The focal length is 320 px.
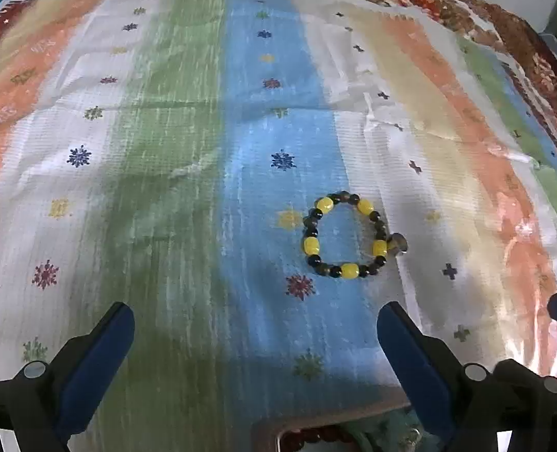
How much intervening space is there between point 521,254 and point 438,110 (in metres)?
0.222

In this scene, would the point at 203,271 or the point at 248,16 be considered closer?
the point at 203,271

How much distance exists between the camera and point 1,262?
0.173 m

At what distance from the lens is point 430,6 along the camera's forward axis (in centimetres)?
60.3

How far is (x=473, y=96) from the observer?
0.457 metres

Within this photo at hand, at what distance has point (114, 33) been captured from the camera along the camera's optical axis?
1.076 ft

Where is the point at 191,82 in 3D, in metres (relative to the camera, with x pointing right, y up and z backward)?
(-0.093, 0.156, -0.309)

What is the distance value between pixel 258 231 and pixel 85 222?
5.31 inches

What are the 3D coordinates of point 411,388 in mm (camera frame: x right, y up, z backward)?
(42, -50, -83)

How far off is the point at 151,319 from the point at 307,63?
13.50 inches

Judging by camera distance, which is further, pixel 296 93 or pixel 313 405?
pixel 296 93

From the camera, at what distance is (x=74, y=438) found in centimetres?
13.4

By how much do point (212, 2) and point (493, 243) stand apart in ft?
1.702

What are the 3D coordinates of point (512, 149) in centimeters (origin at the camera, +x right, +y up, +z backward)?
(38.6, 12.1, -40.4)

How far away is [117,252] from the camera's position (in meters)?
0.205

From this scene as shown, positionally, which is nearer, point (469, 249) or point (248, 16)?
point (469, 249)

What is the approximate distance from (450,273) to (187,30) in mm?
425

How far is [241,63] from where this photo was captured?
340mm

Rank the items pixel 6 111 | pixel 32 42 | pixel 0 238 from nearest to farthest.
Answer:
1. pixel 0 238
2. pixel 6 111
3. pixel 32 42

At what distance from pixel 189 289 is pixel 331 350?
0.354 feet

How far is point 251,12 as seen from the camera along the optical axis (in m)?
0.409

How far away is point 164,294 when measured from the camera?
0.200 m

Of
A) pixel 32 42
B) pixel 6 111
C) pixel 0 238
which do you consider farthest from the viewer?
pixel 32 42
